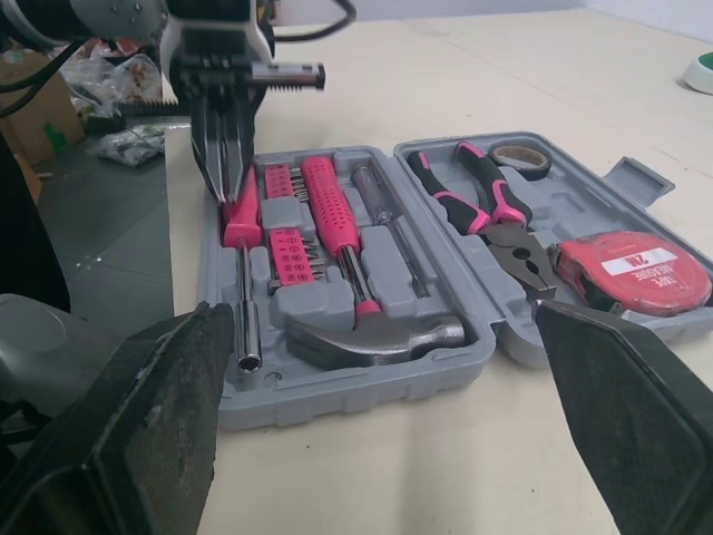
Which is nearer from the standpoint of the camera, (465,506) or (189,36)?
(465,506)

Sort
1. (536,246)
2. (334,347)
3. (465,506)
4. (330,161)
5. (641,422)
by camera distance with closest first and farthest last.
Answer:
(641,422), (465,506), (334,347), (536,246), (330,161)

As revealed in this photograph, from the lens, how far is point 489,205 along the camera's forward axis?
26.6 cm

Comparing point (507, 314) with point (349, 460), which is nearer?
point (349, 460)

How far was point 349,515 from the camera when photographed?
5.59 inches

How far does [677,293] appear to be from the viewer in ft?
0.64

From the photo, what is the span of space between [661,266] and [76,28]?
37.7 cm

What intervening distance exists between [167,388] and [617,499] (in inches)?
2.88

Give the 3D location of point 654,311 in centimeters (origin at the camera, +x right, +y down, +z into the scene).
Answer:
(13.0, 1.9, 19.1)

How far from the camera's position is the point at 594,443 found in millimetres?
77

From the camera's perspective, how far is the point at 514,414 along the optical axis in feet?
0.56

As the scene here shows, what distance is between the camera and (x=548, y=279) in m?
0.21

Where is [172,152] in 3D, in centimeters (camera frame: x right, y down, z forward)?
(-14.0, -8.7, 32.7)

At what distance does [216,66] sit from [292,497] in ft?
0.70

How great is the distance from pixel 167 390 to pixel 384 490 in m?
0.11

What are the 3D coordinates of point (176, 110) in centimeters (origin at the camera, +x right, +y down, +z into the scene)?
(-10.9, -9.4, 26.1)

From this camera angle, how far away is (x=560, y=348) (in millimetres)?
89

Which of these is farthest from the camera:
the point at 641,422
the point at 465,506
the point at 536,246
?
the point at 536,246

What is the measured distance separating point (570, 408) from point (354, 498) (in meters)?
0.09

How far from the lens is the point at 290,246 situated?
0.23 metres

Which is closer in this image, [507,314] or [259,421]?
[259,421]

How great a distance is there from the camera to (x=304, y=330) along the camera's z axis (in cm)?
18.4

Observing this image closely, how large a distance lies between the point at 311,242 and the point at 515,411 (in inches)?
5.15
